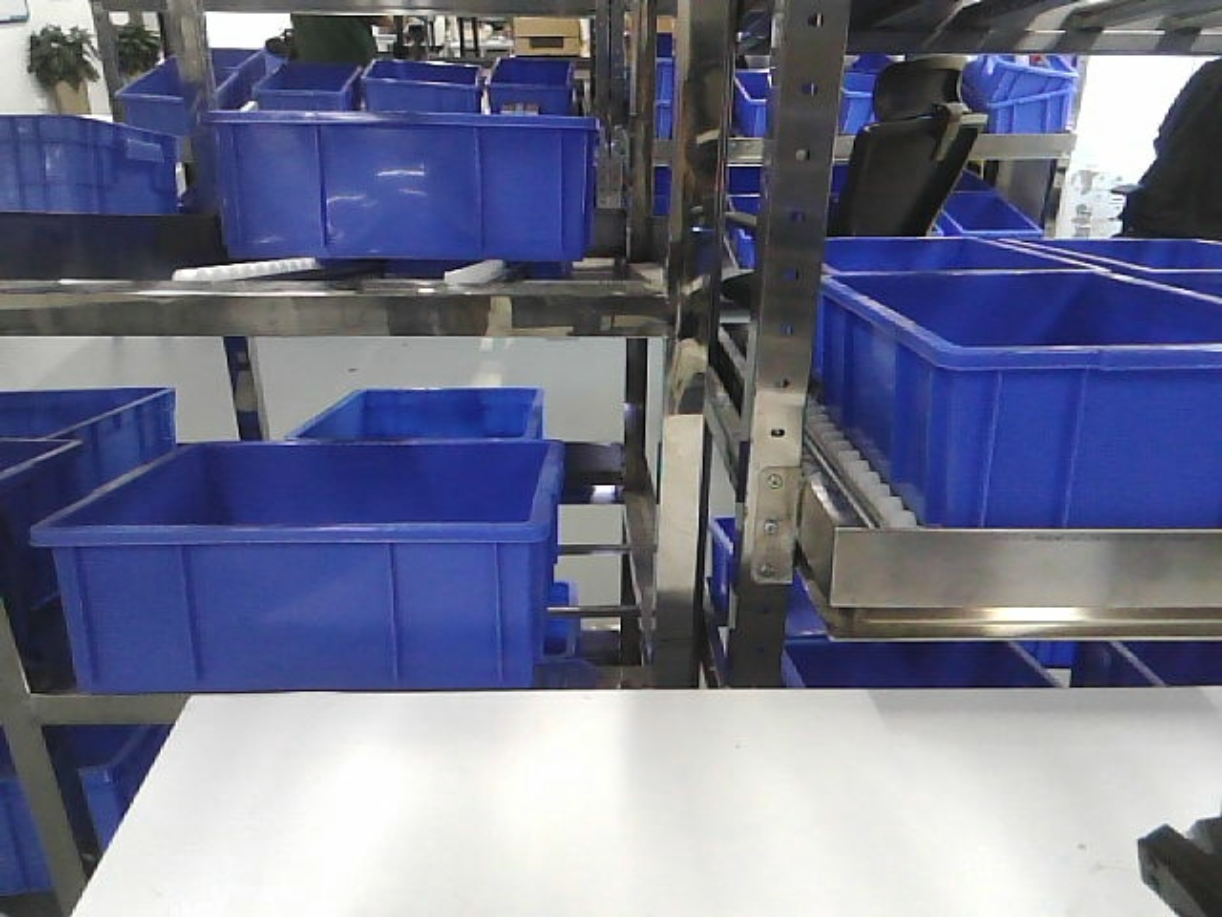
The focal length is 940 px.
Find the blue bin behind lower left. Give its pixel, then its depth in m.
(415, 411), 1.615 m
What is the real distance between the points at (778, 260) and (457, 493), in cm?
57.2
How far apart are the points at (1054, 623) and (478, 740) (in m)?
0.505
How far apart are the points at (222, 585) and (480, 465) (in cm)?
38.1
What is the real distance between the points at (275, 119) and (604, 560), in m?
1.419
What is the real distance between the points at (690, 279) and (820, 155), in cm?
14.4
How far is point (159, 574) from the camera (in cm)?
90.0
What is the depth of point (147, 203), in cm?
134.4
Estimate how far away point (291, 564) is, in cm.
88.7
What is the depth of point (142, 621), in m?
0.909
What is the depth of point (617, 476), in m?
1.676
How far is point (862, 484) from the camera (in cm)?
95.1
